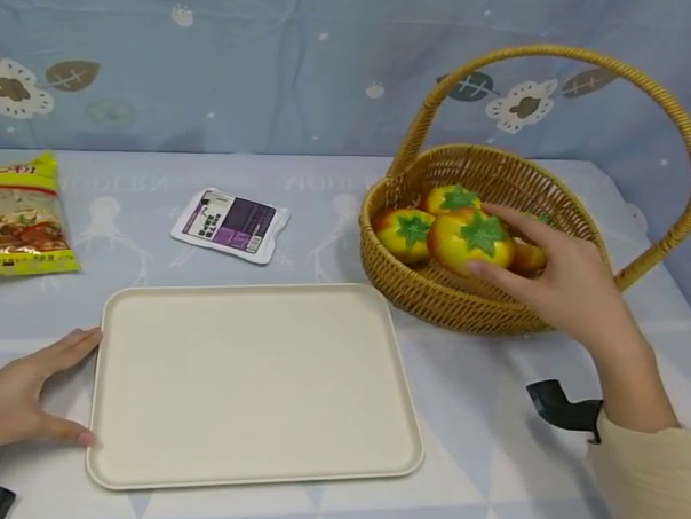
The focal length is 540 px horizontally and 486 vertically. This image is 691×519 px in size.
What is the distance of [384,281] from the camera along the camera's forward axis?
59.5 centimetres

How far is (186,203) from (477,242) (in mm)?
344

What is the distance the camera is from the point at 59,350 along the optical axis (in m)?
0.462

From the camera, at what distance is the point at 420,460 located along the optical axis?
20.80 inches

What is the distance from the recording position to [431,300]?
0.578m

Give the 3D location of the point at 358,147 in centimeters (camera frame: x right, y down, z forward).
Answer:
(1.6, -17.0, 74.6)

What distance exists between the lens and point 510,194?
28.50 inches

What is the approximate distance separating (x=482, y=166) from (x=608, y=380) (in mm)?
347

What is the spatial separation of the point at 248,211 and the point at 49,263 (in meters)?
0.241

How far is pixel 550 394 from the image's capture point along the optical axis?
498 millimetres

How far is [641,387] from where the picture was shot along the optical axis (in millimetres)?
443

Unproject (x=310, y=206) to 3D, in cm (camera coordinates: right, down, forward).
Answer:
(-4.5, -7.5, 68.7)

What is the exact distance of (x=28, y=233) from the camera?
525 millimetres

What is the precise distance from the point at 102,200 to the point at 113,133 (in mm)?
101

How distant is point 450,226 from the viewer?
50.8cm

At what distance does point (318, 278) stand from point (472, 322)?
169 mm

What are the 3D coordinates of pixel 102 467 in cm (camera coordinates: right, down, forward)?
(-21.2, 20.3, 45.1)
